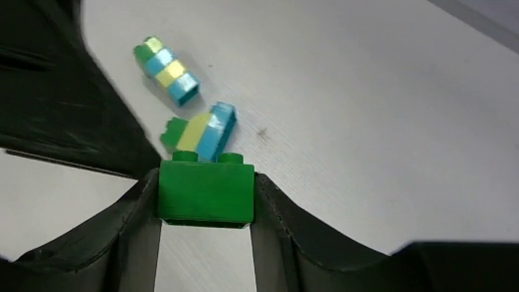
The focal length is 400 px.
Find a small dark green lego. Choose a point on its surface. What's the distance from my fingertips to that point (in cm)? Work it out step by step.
Where the fingertips would meet: pixel (205, 181), depth ≈ 14.9 cm
Small dark green lego: pixel (200, 193), depth ≈ 12.9 cm
Forward = object depth − fingertip depth = 12.9 − 14.9 = -2.0 cm
Right of the fingertips ≈ -0.1 cm
Down from the fingertips ≈ 0.1 cm
Distance = √(forward² + right² + down²) = √((-2.0)² + (-0.1)² + 0.1²) = 2.0 cm
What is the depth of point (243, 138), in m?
0.424
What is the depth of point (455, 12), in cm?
45.8
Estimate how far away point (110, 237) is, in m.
0.084
